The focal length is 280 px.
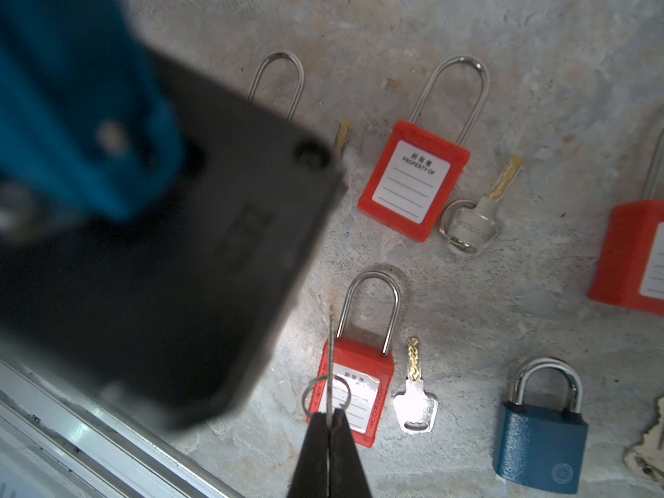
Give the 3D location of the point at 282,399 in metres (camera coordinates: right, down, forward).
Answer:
(-0.032, 0.091, 0.173)

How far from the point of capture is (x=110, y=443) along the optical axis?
191 millimetres

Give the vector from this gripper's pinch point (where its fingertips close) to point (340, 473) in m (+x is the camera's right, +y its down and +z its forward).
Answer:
(0.007, -0.007, -0.028)

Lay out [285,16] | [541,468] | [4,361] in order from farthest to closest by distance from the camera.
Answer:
[4,361]
[285,16]
[541,468]

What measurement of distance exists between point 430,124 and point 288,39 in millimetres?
96

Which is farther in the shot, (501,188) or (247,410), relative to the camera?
(247,410)

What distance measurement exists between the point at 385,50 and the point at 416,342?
0.15 metres

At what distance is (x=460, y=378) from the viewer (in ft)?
0.52

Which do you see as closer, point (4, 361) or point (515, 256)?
point (515, 256)

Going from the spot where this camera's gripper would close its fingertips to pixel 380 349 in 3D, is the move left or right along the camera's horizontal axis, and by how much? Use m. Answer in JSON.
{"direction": "right", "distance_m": 0.033}

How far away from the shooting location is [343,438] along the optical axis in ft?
0.24

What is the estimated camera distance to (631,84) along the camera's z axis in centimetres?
14.7

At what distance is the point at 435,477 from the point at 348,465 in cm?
13.6

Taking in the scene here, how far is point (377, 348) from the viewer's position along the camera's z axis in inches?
6.34

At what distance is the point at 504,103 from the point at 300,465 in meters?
0.18

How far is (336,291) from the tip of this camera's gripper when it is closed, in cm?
8.4

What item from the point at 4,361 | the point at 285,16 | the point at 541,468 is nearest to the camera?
the point at 541,468

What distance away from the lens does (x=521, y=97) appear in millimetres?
154

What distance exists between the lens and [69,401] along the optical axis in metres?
0.20

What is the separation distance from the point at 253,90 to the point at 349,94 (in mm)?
59

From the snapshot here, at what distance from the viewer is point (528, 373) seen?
0.14 meters

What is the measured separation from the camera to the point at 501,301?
0.508 ft

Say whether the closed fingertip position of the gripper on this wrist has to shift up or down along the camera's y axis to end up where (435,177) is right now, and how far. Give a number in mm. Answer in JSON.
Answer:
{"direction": "up", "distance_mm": 88}

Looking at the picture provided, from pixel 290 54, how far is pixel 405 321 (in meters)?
0.16

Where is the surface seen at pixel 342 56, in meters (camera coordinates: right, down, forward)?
(0.005, -0.102, 0.167)

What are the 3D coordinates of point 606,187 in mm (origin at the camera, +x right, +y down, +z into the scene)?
(137, -28, 148)

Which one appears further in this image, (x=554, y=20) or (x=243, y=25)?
(x=243, y=25)
